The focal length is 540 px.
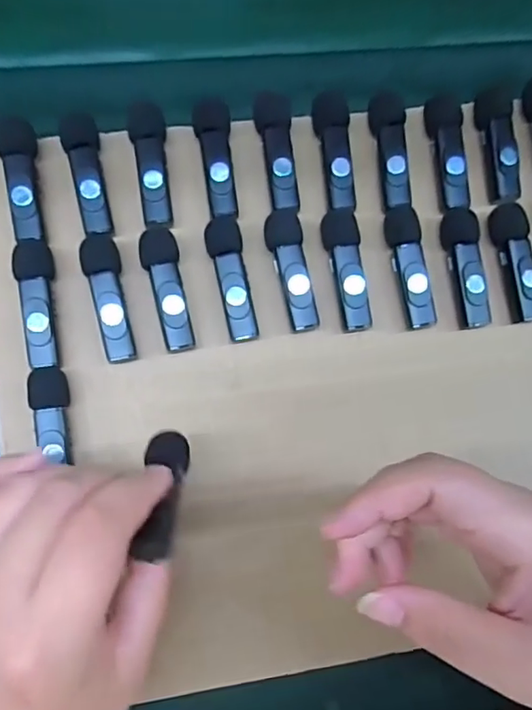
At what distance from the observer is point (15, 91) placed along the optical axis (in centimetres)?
32.8

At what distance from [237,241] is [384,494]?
0.526 feet

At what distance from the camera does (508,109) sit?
1.044 ft

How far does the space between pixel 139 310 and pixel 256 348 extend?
0.215ft

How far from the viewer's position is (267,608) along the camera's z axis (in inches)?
10.68

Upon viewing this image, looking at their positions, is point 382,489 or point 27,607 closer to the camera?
point 27,607

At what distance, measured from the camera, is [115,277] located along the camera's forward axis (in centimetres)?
27.7

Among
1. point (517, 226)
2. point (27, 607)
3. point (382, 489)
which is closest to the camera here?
point (27, 607)

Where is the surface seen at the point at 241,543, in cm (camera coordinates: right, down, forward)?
(-1.3, 10.0, 28.0)

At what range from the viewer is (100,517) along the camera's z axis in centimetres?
16.9

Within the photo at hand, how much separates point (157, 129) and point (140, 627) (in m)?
0.242

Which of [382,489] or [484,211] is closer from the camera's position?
[382,489]

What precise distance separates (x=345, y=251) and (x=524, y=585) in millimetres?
181

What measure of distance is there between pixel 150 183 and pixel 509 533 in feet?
0.752

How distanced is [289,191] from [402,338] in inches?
3.95

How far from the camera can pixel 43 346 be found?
0.266 meters

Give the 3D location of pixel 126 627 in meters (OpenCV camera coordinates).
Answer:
(-0.051, 0.099, 0.189)

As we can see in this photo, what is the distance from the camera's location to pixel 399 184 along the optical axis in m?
0.305

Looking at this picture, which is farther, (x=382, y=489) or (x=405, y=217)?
(x=405, y=217)

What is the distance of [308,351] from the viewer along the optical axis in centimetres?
29.6

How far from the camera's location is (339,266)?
0.291m

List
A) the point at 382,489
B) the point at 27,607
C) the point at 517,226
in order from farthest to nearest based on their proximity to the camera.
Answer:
the point at 517,226 > the point at 382,489 > the point at 27,607

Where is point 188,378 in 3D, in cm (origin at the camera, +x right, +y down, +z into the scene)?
(-4.1, 1.3, 28.7)
